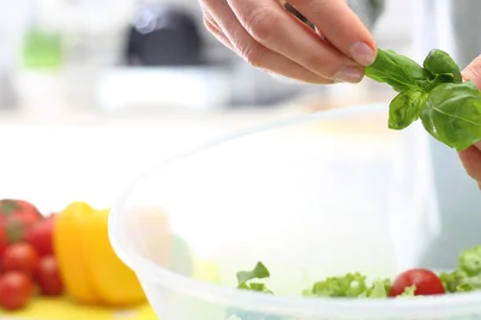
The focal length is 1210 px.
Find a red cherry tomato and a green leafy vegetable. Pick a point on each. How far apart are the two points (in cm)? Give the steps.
Red cherry tomato: pixel (419, 282), depth: about 81.6 cm
Green leafy vegetable: pixel (433, 97), depth: about 71.2 cm
Offset across the image: about 12.5 cm
Depth offset = 81.6 - 71.2 = 10.4 cm
Total distance = sqrt(offset across the image^2 + depth offset^2) = sqrt(12.5^2 + 10.4^2) = 16.3 cm
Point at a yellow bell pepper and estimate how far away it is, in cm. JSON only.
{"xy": [92, 260], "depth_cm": 97.1}
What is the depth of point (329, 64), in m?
0.726
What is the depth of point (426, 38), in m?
1.212
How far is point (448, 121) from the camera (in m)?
0.696
